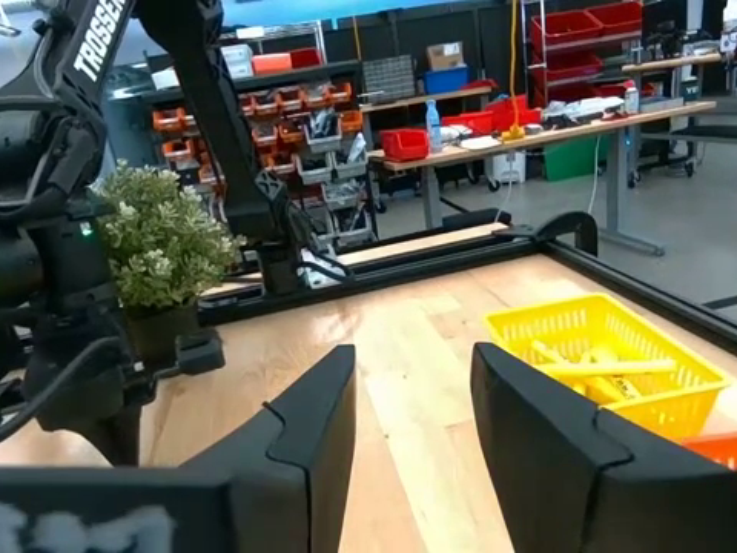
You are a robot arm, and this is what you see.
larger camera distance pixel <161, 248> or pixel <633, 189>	pixel <633, 189>
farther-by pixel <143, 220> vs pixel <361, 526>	151 mm
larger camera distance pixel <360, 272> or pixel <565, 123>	pixel <565, 123>
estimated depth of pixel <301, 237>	654 mm
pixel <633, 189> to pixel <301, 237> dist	4214 mm
